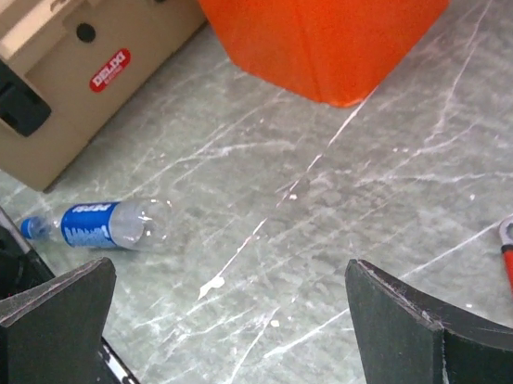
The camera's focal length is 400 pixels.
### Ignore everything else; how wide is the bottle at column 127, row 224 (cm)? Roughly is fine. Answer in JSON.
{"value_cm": 5}

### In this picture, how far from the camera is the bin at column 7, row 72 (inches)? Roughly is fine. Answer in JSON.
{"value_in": 18}

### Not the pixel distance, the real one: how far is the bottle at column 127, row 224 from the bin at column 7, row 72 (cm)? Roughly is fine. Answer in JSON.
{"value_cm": 23}

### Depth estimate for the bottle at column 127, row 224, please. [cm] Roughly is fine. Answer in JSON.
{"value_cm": 44}

